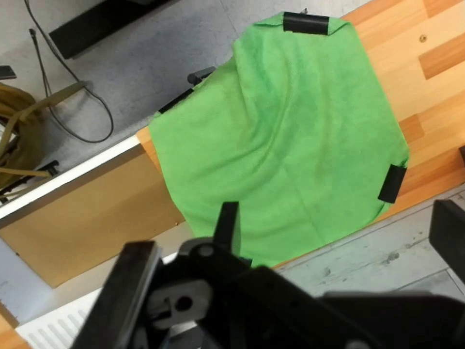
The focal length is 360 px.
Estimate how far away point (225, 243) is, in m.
0.123
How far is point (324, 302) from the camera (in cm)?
9.3
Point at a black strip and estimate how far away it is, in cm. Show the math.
Location: (300, 23)
Edges: (283, 21), (328, 26)
Span in the image = sqrt((328 - 283)^2 + (26 - 21)^2) = 45 px
Actual span: about 5.1 cm
Distance = focal length * actual span / span in the image = 360 * 5.1 / 45 = 40.8 cm
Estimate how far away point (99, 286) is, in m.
0.529
